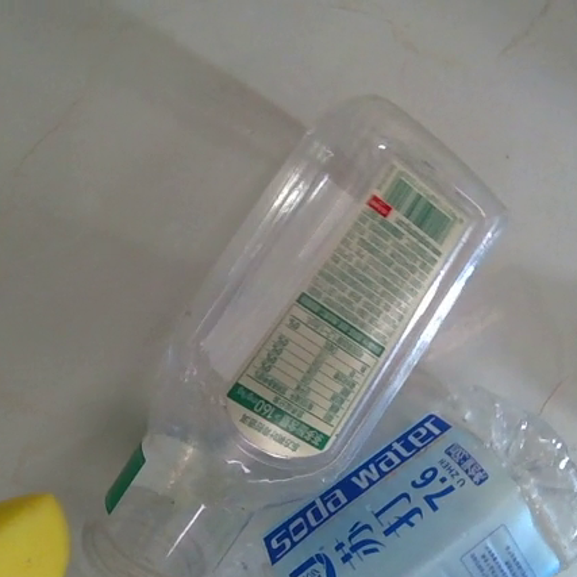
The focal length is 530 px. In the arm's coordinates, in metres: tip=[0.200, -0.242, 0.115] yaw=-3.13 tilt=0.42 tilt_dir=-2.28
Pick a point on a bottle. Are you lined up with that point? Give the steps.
Bottle: at (312, 316)
Spot straight below the gripper: (278, 444)
Gap right in the picture ≈ 0.009 m
Gap up in the picture ≈ 0.031 m
Picture right, in the arm's axes = (cos(yaw), sin(yaw)) = (cos(-3.13), sin(-3.13)) = (-1.000, -0.012)
Picture up, in the arm's axes = (-sin(yaw), cos(yaw)) = (0.012, -1.000)
Move = gap right * picture right + gap up * picture up = 0.009 * (-1.000, -0.012) + 0.031 * (0.012, -1.000) = (-0.009, -0.031) m
Target = tip + move = (0.200, -0.242) + (-0.009, -0.031) = (0.191, -0.273) m
Distance to move = sqrt((-0.009)^2 + (-0.031)^2) = 0.032 m
Lined up (within 0.02 m)? 0.032 >= 0.02, so no
